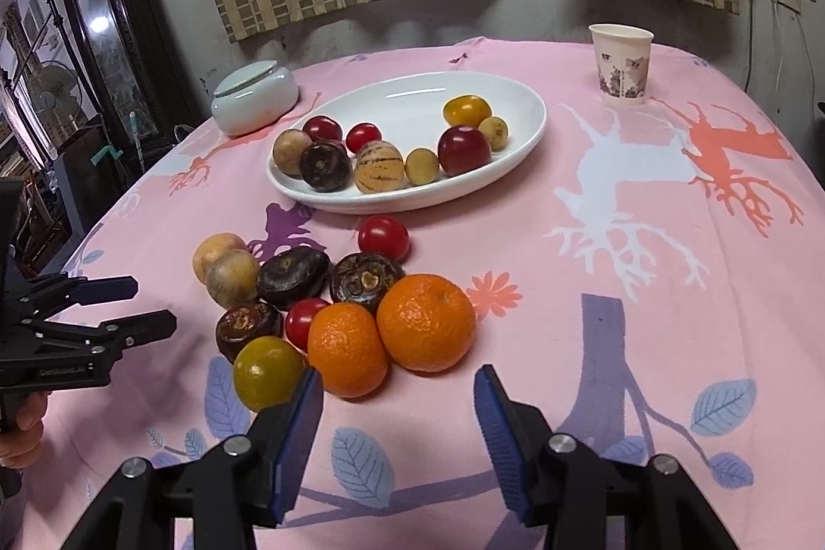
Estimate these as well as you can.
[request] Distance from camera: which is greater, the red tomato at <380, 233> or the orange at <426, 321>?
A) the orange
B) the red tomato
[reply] B)
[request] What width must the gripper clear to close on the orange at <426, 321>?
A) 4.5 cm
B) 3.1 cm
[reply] A)
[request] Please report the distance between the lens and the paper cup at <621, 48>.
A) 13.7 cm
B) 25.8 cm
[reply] B)
